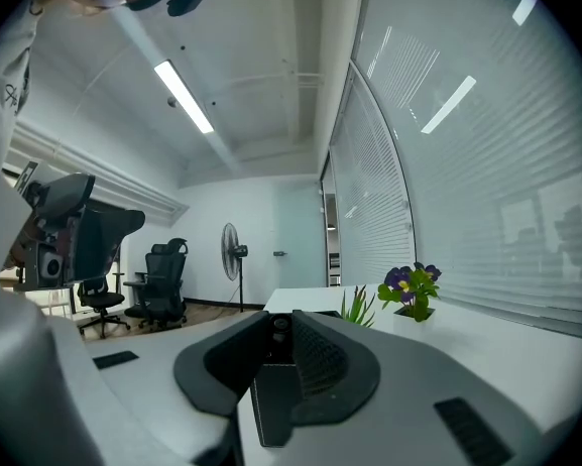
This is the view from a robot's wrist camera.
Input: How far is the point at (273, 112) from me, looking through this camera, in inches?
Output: Around 91.7 in
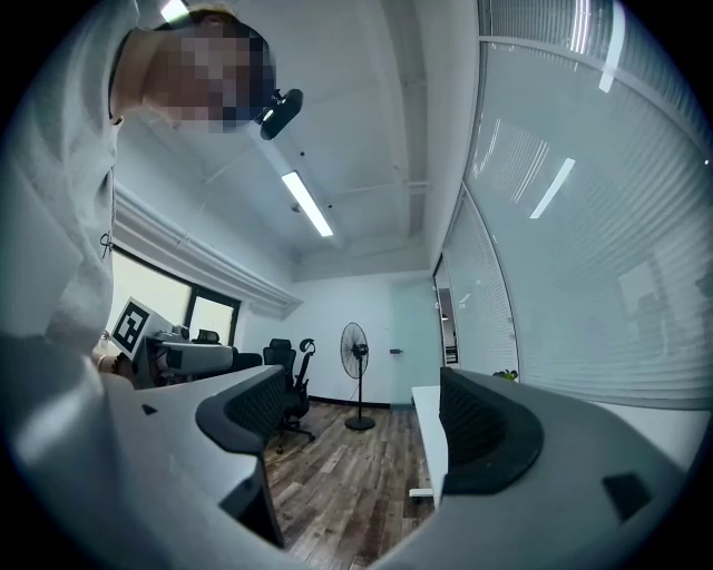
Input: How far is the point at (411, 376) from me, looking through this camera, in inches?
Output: Around 98.8 in
